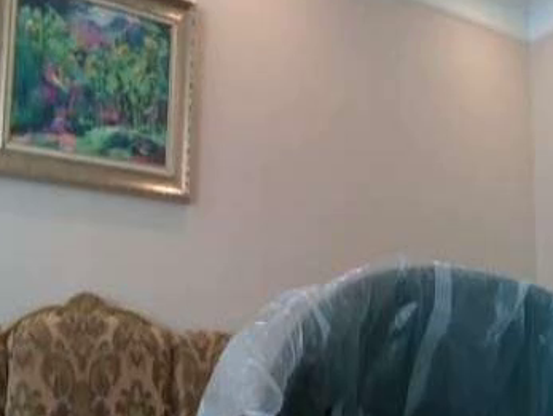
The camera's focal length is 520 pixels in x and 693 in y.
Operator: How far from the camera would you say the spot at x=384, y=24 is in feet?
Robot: About 9.2 ft
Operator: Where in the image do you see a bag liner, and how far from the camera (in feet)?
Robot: x=262, y=338, 0.8 ft
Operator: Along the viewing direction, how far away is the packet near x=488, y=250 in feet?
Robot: No packet in view
